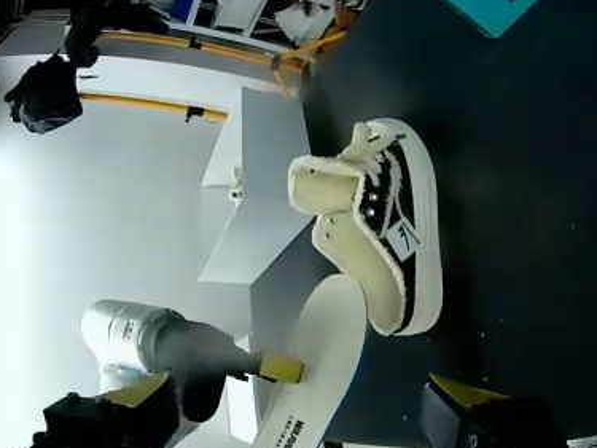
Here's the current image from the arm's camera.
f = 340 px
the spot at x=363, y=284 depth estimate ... 13.6 in
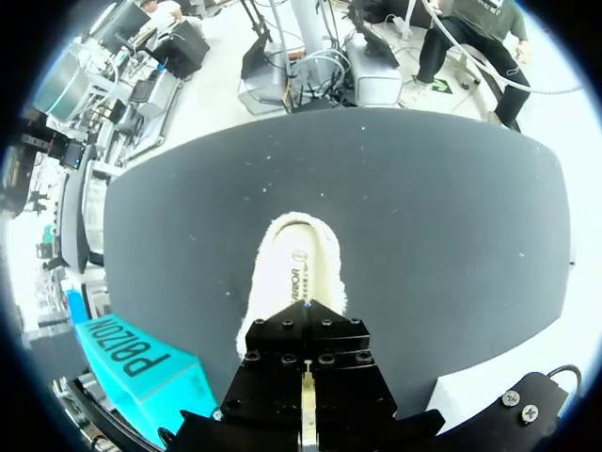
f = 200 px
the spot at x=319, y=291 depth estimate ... 7.0 in
